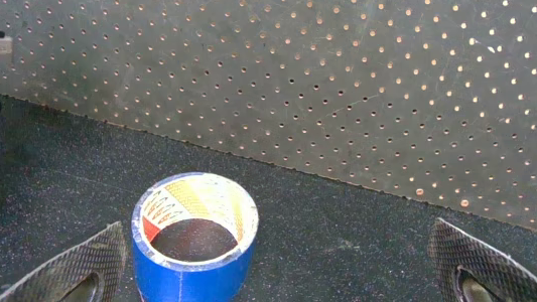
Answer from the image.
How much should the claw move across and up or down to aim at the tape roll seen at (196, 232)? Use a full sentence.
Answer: The gripper is lined up with the tape roll seen at (196, 232) once it moves 7 cm left and 14 cm down.
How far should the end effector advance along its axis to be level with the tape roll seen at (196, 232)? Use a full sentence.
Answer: For the fingertips to be even with the tape roll seen at (196, 232), the arm must advance 13 cm.
